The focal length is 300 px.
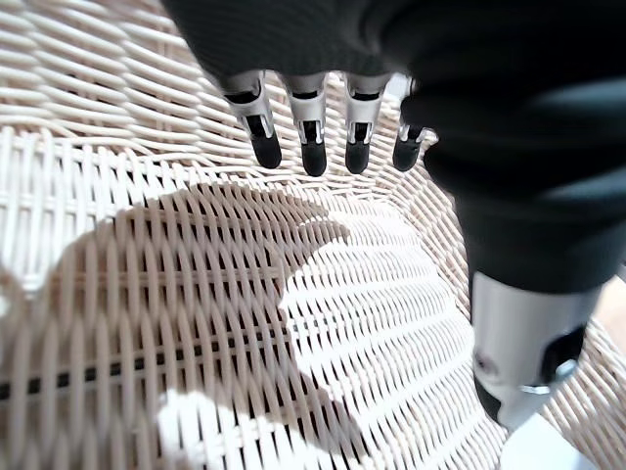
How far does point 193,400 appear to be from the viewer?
0.340 ft

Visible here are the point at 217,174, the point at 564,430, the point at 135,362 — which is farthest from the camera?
the point at 564,430

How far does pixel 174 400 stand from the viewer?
0.10 m

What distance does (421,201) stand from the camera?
26.8 cm

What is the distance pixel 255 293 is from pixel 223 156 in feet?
0.27

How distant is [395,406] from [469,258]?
0.377ft

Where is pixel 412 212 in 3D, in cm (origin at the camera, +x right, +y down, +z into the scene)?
(8.2, -3.4, 27.1)

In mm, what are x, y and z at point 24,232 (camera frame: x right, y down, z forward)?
(-97, -6, 101)

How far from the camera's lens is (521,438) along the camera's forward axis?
0.19 meters

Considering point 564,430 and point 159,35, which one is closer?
point 159,35

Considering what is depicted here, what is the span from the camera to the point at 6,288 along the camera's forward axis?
90 millimetres

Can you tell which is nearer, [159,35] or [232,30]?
[232,30]

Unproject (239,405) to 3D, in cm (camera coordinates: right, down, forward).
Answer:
(-2.9, 5.6, 11.1)

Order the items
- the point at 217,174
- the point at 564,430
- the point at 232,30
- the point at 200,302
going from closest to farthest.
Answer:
the point at 232,30, the point at 200,302, the point at 217,174, the point at 564,430

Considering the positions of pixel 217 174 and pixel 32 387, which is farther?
pixel 217 174

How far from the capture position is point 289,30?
0.07 metres

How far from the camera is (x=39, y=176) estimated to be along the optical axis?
0.370 ft

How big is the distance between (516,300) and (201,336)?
10.2 centimetres

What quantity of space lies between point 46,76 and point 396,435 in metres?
0.21

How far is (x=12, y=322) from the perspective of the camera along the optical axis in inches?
3.43

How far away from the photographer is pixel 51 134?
124mm

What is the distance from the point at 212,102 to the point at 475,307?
0.15 meters

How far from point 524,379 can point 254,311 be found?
0.328 feet
